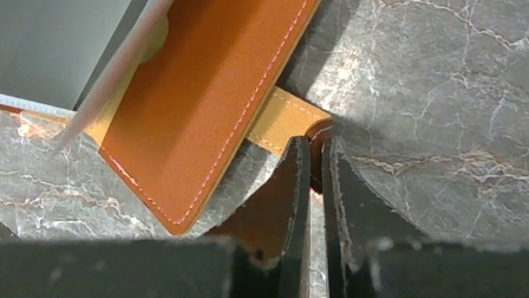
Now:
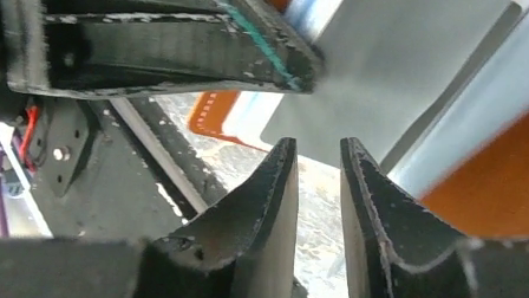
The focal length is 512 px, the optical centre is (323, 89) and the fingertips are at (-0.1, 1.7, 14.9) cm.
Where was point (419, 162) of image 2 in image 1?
[108, 72]
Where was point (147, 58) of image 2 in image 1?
out of view
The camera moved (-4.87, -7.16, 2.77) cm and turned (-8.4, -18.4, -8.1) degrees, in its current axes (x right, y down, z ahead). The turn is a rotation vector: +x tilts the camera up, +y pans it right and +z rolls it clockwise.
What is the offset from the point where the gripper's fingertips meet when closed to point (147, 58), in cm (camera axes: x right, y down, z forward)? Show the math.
In image 1: out of view, so can't triangulate
Depth: about 15.4 cm
Right of the camera = (x - centre x) * depth / focal length = (147 - 323) * 15.4 / 512 = -5.3 cm
Down from the camera = (y - centre y) * depth / focal length = (58 - 89) * 15.4 / 512 = -0.9 cm
From the fingertips = (right, down, depth) - fingertips = (-5.3, -0.9, 15.4) - (-0.1, 1.7, 14.9) = (-5.2, -2.6, 0.5) cm
Would the fingertips close on that exact spot? no
